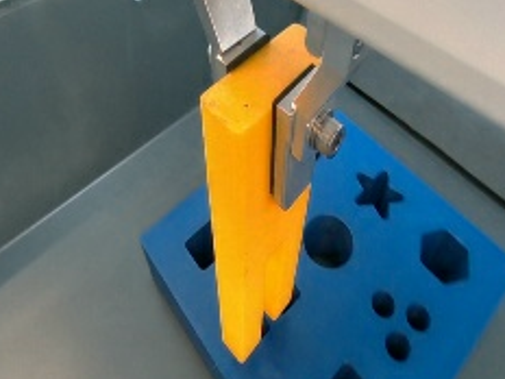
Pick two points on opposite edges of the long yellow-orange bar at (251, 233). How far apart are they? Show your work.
Real size ≈ 14.7 cm
Opposite edges: (248, 356), (257, 53)
Apparent size = sqrt((257 - 248)^2 + (356 - 53)^2) = 303 px
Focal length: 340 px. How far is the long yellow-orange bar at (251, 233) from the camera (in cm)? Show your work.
Depth = focal length * real size / apparent size = 340 * 14.7 / 303 = 16.5 cm
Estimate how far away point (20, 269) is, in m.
0.339
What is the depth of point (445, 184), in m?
0.383
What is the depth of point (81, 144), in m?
0.368
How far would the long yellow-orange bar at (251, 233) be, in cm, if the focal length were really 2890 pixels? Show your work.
Depth = focal length * real size / apparent size = 2890 * 14.7 / 303 = 140.2 cm
